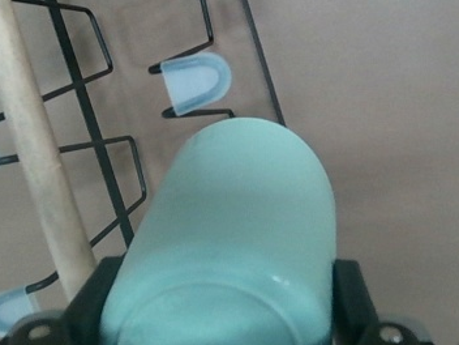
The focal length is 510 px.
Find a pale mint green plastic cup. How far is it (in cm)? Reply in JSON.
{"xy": [215, 319], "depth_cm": 11.8}
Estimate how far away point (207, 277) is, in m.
0.118
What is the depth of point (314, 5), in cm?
32.8
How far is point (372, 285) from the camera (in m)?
0.344
